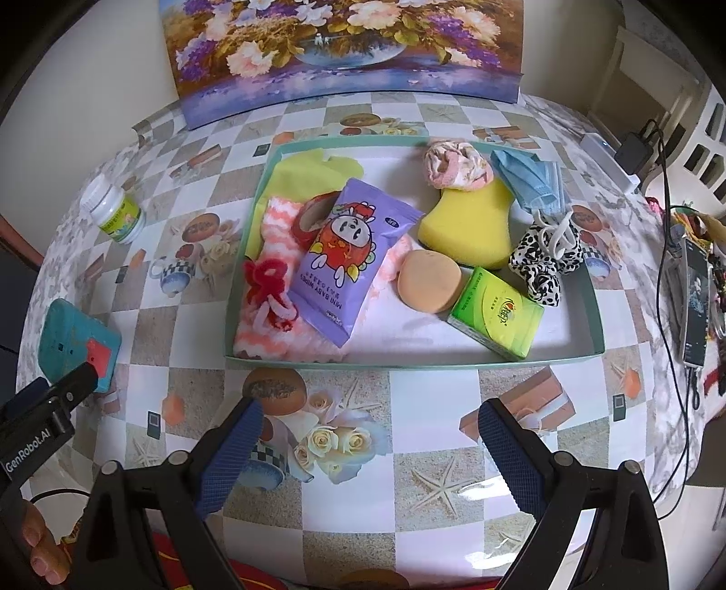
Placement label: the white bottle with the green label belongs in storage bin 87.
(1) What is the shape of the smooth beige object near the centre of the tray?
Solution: Roughly round.
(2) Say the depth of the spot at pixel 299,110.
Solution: 328 mm
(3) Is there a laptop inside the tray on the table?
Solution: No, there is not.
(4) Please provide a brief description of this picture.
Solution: A robotic gripper faces a table with a patterned cover, on which a tray holds assorted household items, including a purple snack packet and a yellow sponge.
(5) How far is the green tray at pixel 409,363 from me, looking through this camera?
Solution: 199 mm
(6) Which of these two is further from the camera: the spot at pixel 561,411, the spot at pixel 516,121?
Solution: the spot at pixel 516,121
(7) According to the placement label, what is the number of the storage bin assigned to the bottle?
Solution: The bottle is assigned to storage bin 87.
